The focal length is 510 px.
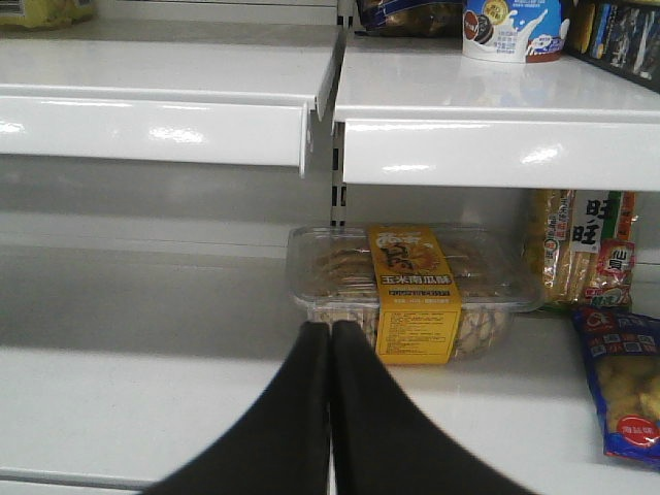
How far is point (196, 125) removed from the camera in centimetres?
24.8

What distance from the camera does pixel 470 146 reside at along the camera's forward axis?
0.729 feet

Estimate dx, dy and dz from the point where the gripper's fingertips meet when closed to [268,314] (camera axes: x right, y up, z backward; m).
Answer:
(-0.070, -0.064, -0.461)

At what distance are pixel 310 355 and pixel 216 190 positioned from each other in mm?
578

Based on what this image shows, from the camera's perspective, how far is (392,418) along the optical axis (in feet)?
0.252

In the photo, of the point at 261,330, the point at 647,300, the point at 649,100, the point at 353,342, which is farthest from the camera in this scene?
the point at 647,300

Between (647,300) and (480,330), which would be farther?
(647,300)

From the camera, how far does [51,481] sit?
397mm

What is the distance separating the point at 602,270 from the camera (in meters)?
0.563

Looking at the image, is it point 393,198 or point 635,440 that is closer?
point 635,440

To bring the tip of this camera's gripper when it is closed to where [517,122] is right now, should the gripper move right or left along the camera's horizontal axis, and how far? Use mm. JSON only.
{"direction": "right", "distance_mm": 80}

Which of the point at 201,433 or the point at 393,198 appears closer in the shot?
the point at 201,433

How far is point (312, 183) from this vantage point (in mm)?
638

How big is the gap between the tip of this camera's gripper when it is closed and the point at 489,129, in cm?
14.2

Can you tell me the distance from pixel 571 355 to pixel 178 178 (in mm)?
495

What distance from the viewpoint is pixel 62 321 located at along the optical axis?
566 millimetres

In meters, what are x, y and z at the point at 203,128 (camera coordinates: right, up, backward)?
(-0.061, 0.050, -0.248)

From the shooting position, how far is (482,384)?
48.6 cm

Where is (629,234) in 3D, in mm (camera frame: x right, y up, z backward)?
(321, -3, -551)

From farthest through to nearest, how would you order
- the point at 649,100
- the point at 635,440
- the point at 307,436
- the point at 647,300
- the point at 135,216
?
the point at 135,216 > the point at 647,300 > the point at 635,440 > the point at 649,100 > the point at 307,436

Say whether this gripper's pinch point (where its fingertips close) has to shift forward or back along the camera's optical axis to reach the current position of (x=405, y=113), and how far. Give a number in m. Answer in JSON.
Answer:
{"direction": "forward", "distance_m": 0.105}

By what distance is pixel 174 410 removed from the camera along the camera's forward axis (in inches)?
17.85

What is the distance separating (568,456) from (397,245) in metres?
0.237

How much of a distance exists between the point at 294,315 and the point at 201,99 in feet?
1.201

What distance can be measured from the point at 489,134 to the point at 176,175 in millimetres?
501

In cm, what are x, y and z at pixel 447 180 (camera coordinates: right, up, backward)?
(5.2, 2.3, -22.5)

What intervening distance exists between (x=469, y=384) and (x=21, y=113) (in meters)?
0.420
